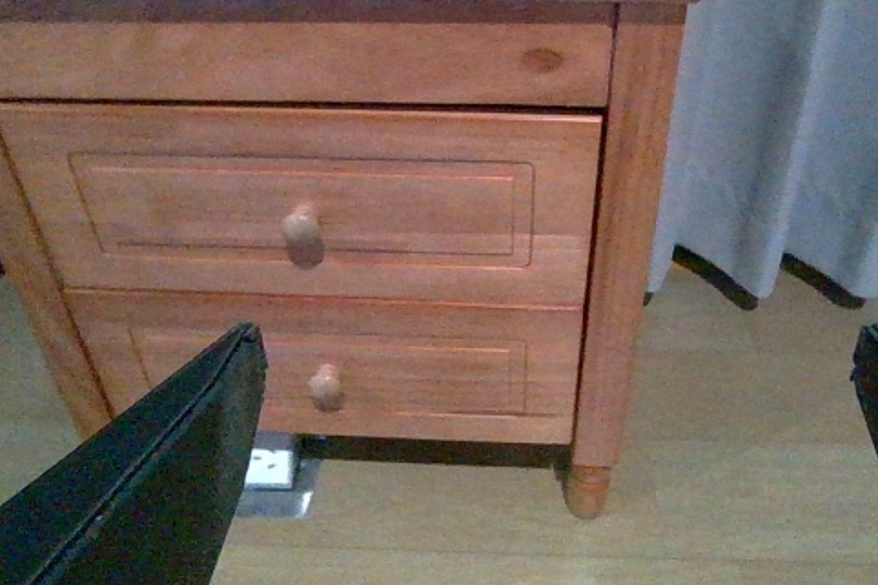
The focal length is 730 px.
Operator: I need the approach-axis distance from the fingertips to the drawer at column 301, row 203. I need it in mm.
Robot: I'd say 324 mm.
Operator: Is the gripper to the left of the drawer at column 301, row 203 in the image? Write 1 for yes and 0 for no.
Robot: 0
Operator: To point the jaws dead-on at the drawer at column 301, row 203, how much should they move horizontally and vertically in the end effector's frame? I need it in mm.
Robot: Move 134 mm left and 172 mm down.
